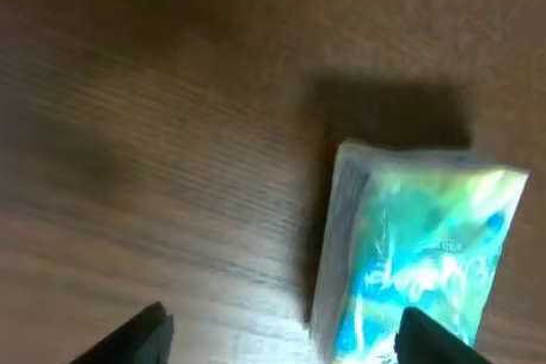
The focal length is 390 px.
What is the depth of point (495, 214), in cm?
11.3
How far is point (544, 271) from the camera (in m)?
0.17
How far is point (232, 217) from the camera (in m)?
0.12
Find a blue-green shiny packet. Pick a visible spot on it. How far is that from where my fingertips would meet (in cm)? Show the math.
Where the fingertips would meet: pixel (281, 325), depth ≈ 9.5 cm
Blue-green shiny packet: pixel (417, 257), depth ≈ 11.1 cm
Forward = object depth - fingertip depth = 11.1 - 9.5 = 1.6 cm
Right of the fingertips ≈ 3.9 cm
Down from the fingertips ≈ -1.4 cm
Total distance = √(forward² + right² + down²) = √(1.6² + 3.9² + (-1.4)²) = 4.4 cm
